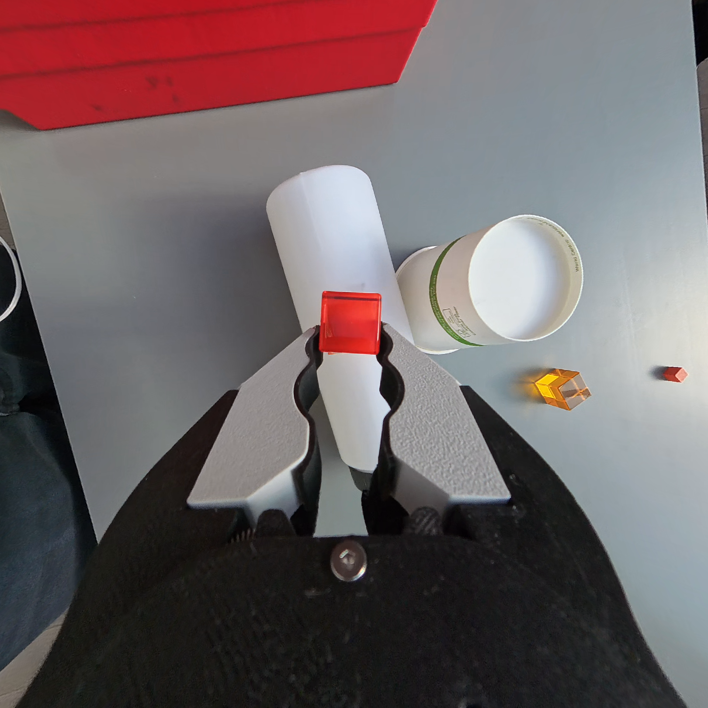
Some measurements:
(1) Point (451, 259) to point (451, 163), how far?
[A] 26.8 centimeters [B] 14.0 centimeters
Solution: [B] 14.0 centimeters
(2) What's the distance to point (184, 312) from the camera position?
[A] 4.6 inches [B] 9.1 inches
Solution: [B] 9.1 inches
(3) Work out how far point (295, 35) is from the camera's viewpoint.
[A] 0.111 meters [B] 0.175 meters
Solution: [B] 0.175 meters
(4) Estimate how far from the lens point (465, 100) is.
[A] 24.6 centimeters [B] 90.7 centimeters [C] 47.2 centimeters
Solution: [A] 24.6 centimeters
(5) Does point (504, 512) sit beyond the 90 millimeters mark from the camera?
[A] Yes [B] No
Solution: [B] No
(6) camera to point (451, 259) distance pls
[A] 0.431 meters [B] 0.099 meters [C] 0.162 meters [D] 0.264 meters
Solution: [C] 0.162 meters
